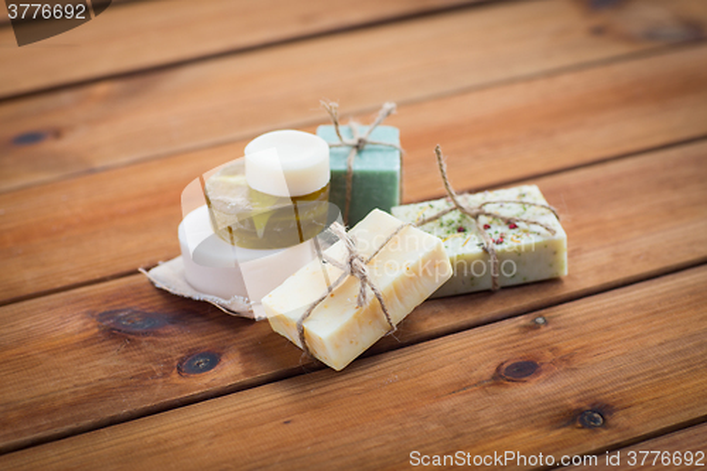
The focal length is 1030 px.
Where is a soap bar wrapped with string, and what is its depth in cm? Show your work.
Pixel: (362, 164)
Edges: (335, 103), (368, 212)
Apparent span = √((368 - 335)² + (212 - 103)²) = 114 px
Actual span ≈ 5.4 cm
Distance = focal length × actual span / apparent span = 1030 × 5.4 / 114 = 48.8 cm
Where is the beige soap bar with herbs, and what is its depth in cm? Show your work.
Pixel: (340, 307)
Edges: (284, 335), (440, 241)
Apparent span = √((440 - 284)² + (335 - 241)²) = 182 px
Actual span ≈ 7.8 cm
Distance = focal length × actual span / apparent span = 1030 × 7.8 / 182 = 44.1 cm
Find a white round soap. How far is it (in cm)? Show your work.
Pixel: (234, 262)
Edges: (181, 249), (291, 273)
Apparent span = √((291 - 181)² + (273 - 249)²) = 113 px
Actual span ≈ 5.1 cm
Distance = focal length × actual span / apparent span = 1030 × 5.1 / 113 = 46.5 cm
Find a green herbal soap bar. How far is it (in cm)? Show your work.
Pixel: (511, 239)
Edges: (393, 214), (566, 248)
Apparent span = √((566 - 393)² + (248 - 214)²) = 176 px
Actual span ≈ 8.0 cm
Distance = focal length × actual span / apparent span = 1030 × 8.0 / 176 = 46.8 cm
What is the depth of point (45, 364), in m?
0.45
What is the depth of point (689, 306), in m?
0.46
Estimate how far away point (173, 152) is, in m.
0.60
